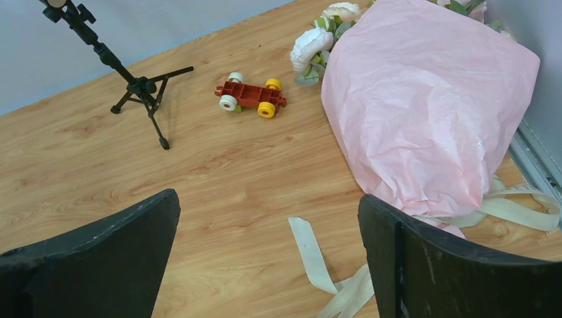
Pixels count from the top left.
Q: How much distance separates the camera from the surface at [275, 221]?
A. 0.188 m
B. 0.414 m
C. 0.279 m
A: B
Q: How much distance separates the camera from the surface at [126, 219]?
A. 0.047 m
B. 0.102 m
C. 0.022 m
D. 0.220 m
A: B
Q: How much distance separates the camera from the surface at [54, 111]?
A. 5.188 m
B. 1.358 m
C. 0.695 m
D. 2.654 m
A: C
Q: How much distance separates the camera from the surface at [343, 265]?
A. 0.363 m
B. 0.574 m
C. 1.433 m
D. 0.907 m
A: A
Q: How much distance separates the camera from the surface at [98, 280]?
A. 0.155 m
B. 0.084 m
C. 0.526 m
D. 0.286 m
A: B
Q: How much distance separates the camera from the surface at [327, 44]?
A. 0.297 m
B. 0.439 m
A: B
